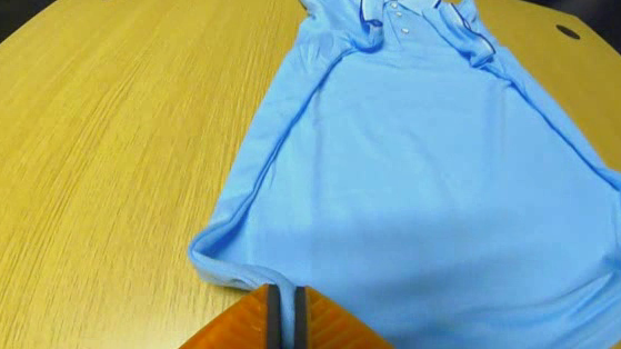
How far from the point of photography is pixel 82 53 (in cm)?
33.5

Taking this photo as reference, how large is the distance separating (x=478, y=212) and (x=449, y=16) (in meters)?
0.326

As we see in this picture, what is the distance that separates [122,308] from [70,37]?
41.3cm

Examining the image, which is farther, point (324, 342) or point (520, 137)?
point (520, 137)

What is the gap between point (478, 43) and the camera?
339 millimetres

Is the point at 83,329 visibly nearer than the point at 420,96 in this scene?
Yes

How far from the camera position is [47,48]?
0.345m

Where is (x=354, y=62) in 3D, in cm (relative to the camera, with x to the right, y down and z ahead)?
(4.4, -12.3, 32.9)

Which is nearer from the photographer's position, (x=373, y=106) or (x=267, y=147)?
(x=267, y=147)

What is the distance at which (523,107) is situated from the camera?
0.305m

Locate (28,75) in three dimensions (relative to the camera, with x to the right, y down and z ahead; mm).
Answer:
(-335, -128, 308)

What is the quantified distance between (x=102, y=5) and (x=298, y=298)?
562mm

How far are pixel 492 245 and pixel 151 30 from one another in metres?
0.435

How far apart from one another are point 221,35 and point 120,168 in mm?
221

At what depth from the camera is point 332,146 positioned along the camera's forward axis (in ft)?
0.848

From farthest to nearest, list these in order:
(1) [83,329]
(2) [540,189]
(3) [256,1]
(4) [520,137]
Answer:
(3) [256,1] > (4) [520,137] > (2) [540,189] > (1) [83,329]

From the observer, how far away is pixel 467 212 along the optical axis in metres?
0.226

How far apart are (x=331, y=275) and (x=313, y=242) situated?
25 mm

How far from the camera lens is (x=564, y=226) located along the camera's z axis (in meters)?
0.216

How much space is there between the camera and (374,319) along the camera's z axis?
0.180m

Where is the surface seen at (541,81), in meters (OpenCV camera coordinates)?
(0.283, -0.122, 0.352)

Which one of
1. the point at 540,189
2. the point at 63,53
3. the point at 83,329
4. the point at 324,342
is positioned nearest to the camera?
the point at 324,342

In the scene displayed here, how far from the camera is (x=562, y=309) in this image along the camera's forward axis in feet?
0.560
